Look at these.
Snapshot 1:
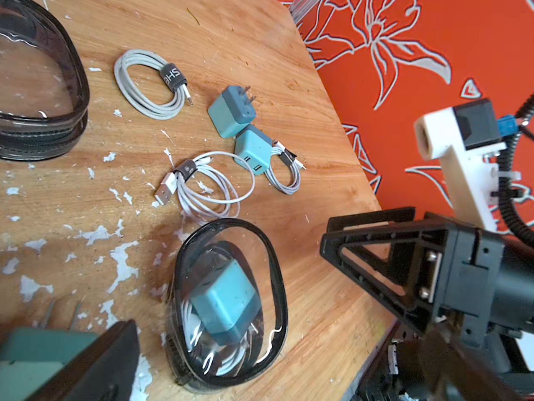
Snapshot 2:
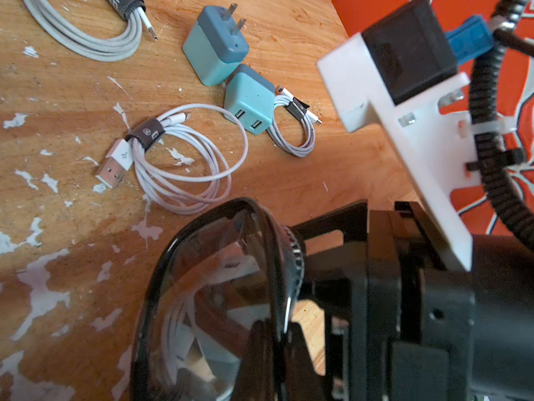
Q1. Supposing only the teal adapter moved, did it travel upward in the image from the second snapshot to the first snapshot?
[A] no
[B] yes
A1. [A] no

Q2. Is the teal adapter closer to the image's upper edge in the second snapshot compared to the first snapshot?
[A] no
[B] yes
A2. [B] yes

